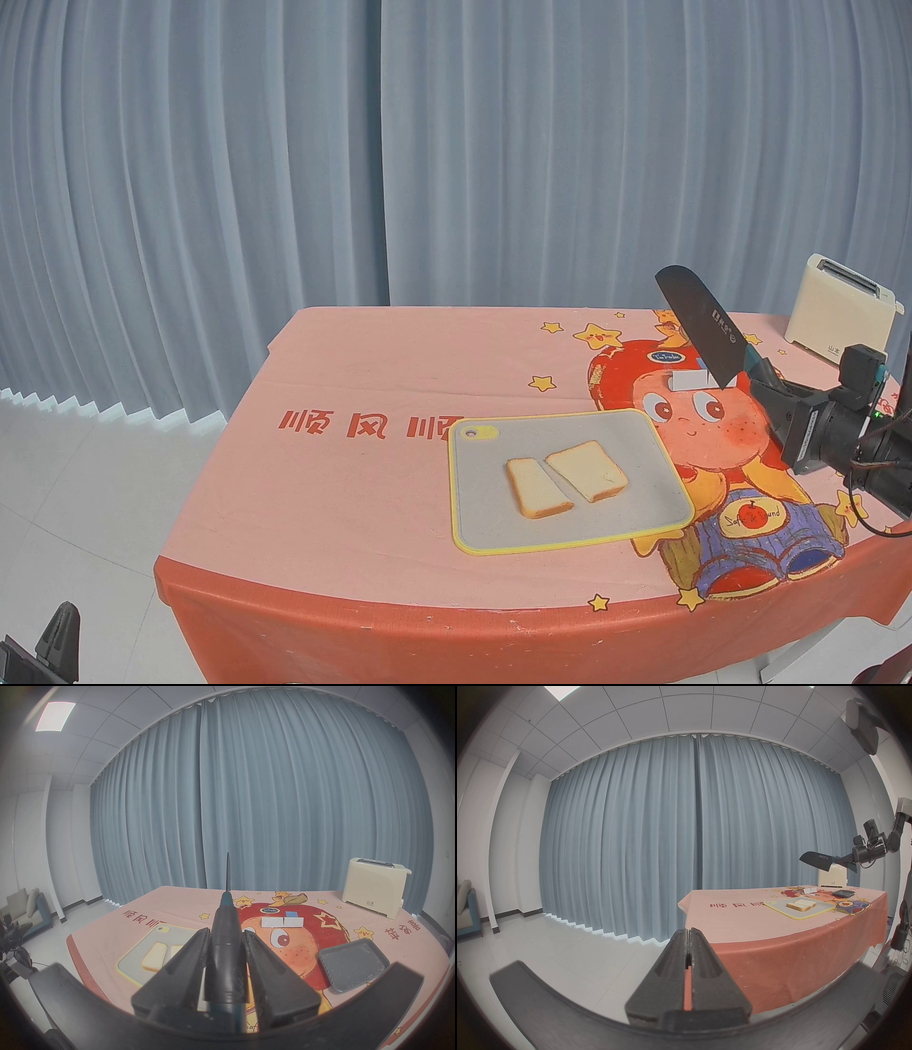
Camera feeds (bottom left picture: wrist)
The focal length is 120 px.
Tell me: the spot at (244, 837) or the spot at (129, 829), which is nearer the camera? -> the spot at (244, 837)
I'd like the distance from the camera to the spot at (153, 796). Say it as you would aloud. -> one hundred fifteen centimetres
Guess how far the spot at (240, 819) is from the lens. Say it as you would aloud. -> one hundred one centimetres
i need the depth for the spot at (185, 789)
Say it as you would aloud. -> one hundred two centimetres
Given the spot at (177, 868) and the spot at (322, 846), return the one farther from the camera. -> the spot at (177, 868)
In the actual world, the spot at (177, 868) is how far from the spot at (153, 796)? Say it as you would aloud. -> eighty-seven centimetres
